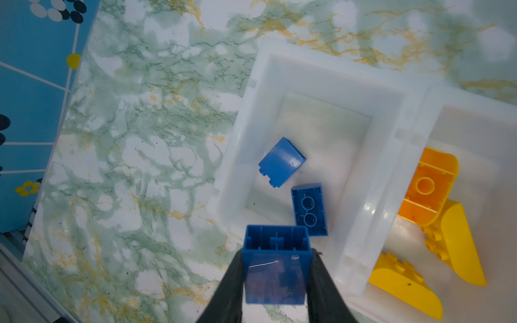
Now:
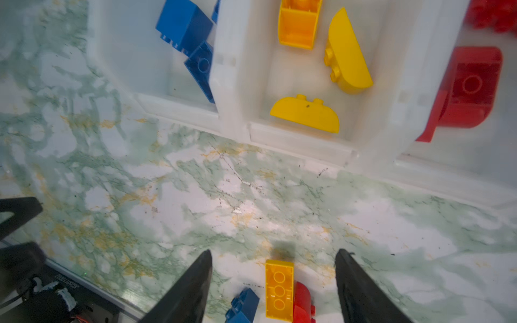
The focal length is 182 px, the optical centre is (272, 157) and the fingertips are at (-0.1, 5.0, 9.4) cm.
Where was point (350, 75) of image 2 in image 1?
[460, 268]
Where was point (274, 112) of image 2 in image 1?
[372, 280]
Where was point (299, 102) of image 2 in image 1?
[400, 278]
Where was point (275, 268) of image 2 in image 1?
out of view
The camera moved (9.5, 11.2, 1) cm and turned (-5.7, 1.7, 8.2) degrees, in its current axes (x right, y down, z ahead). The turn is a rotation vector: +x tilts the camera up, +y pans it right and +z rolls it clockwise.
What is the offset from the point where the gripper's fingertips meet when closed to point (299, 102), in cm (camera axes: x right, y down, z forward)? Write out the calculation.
Match in image 1: (400, 278)
Lens distortion: small, but non-square pixels can throw off triangulation
Depth ≈ 16.1 cm
Right of the camera ≈ 2.4 cm
Down from the camera ≈ -4.6 cm
Offset = (right, down, depth) - fingertips = (2.4, -4.6, 16.1) - (-0.1, 5.0, 9.4) = (2.5, -9.6, 6.7) cm
Between the fingers? no
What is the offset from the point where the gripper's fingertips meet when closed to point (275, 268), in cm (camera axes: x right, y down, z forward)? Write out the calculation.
Match in image 1: out of view, so can't triangulate
Depth ≈ 20.1 cm
Right of the camera ≈ 0.3 cm
Down from the camera ≈ 11.6 cm
Offset = (right, down, depth) - fingertips = (0.3, 11.6, 20.1) - (-0.1, 5.0, 9.4) = (0.4, 6.6, 10.7) cm
Between the fingers? no
